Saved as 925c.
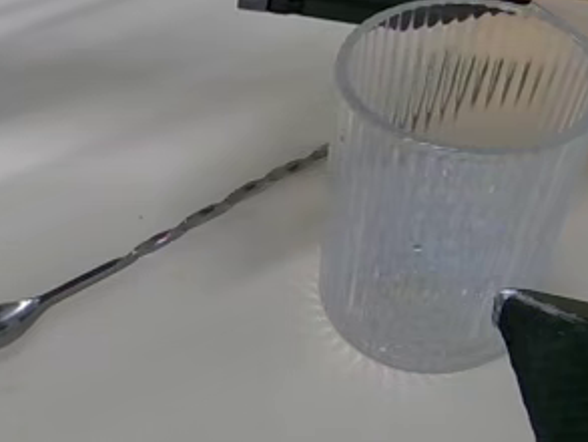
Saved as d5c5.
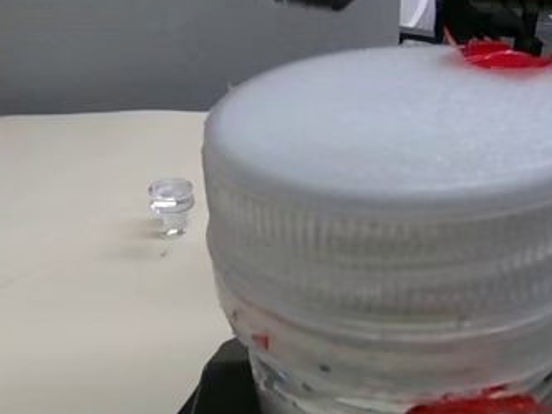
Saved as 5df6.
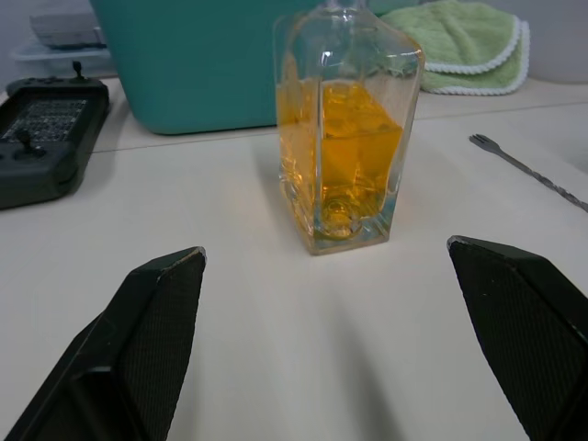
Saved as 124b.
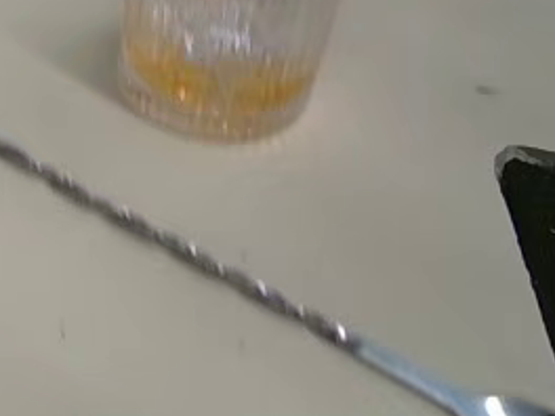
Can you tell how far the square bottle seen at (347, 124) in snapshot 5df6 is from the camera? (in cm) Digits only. 18.6
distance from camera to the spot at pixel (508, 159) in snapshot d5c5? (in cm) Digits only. 5.3
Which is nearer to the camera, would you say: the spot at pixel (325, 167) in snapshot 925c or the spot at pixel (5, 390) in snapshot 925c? spot at pixel (5, 390) in snapshot 925c
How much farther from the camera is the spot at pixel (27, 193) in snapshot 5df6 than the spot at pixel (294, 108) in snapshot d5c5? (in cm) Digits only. 19.0
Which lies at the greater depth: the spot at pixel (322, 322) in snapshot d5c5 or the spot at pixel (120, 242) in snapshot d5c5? spot at pixel (120, 242) in snapshot d5c5
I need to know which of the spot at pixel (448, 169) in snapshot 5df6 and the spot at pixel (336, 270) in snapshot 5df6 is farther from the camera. spot at pixel (448, 169) in snapshot 5df6
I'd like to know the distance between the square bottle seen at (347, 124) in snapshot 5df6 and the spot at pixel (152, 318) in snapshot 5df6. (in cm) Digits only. 14.7
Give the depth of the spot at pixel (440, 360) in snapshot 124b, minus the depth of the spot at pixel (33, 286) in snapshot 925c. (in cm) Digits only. -4.2
